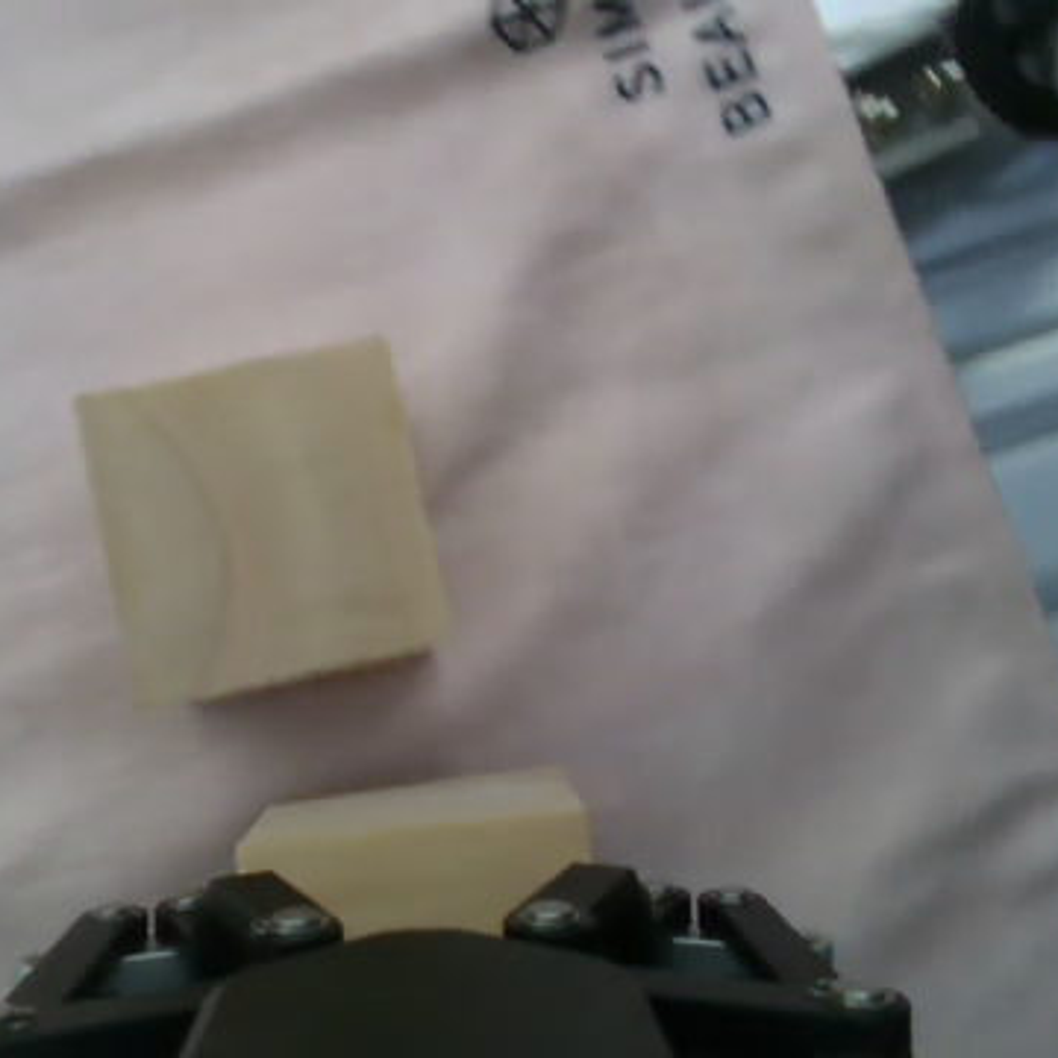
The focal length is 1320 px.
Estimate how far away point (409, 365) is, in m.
0.309
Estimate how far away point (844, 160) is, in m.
0.314
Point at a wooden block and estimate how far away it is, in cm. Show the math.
Location: (277, 589)
Endpoints: (108, 554), (419, 492)
Size in the image = √((419 - 108)² + (554 - 492)²) = 317 px
Real size ≈ 5.8 cm
Distance = focal length · real size / size in the image = 1320 · 5.8 / 317 = 24.2 cm
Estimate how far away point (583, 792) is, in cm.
30.5
